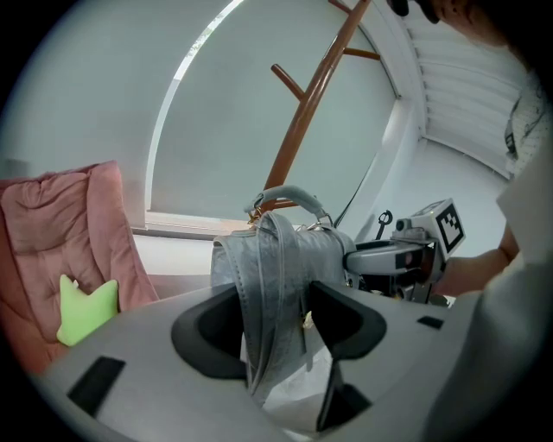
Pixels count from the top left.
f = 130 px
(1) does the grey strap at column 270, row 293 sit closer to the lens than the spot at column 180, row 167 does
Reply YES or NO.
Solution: YES
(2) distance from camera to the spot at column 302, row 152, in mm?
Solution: around 776 millimetres
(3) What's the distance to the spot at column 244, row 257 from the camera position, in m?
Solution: around 0.078 metres
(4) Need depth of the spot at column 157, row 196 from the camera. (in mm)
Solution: around 484 millimetres
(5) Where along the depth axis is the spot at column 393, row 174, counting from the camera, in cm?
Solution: around 119.2 centimetres
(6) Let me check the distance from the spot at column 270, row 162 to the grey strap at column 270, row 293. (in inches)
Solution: around 28.6 inches
